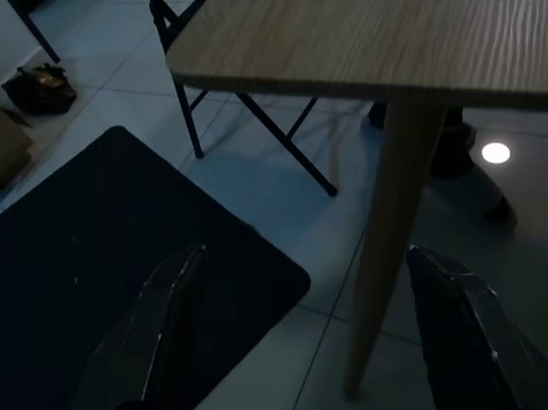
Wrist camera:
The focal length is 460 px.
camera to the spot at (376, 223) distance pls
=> 0.452 m
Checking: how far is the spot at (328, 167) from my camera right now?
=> 1.122 m
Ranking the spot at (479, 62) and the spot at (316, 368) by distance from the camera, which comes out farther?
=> the spot at (316, 368)
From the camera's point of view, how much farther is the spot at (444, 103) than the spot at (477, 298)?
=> 0.134 m
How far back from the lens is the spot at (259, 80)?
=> 0.253 m
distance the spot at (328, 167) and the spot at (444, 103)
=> 0.908 m
